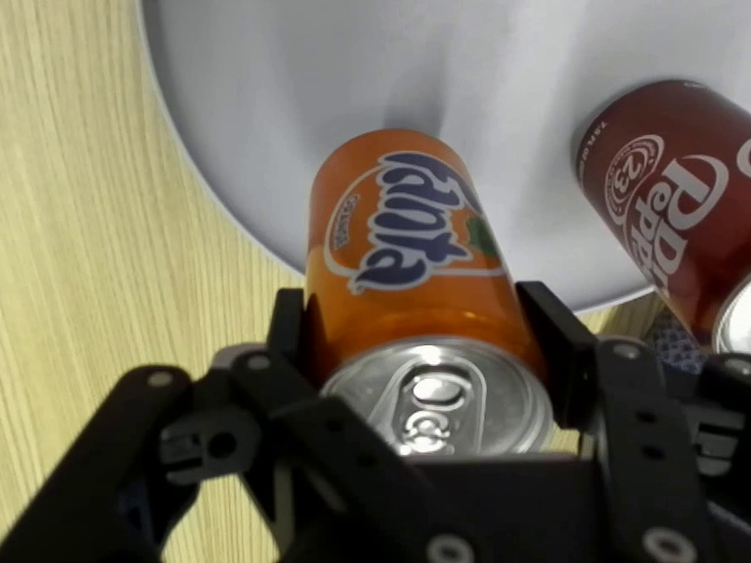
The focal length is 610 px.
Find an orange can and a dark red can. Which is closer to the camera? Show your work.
Orange can: pixel (415, 324), depth ≈ 13.0 cm
Dark red can: pixel (704, 187), depth ≈ 17.3 cm
Comparison: 13.0 < 17.3
Answer: orange can
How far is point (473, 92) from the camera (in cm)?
23.3
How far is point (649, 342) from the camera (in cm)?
26.8
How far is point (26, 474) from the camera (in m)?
0.37
